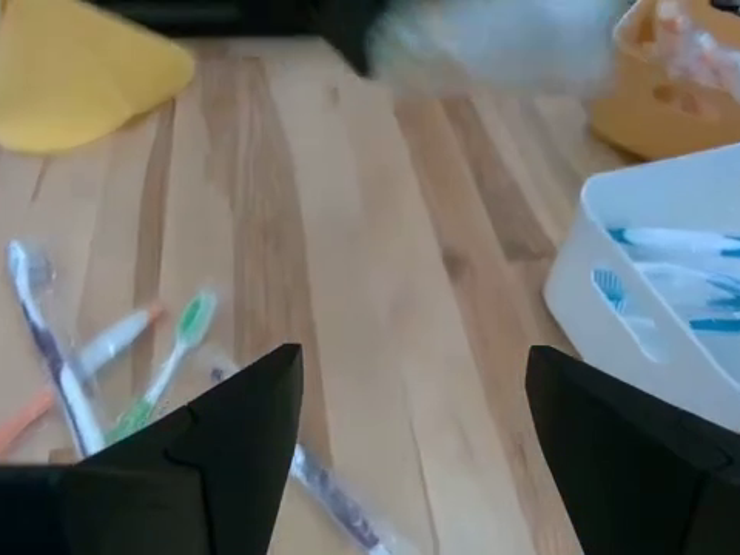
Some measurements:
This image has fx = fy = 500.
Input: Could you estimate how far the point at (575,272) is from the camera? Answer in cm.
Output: 27.5 cm
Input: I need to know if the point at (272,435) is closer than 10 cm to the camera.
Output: yes
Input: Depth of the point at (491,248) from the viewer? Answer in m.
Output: 0.340 m
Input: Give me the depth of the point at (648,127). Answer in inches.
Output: 15.1 in
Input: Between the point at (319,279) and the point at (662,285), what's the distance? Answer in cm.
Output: 20.1 cm
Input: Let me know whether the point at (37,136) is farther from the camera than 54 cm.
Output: no
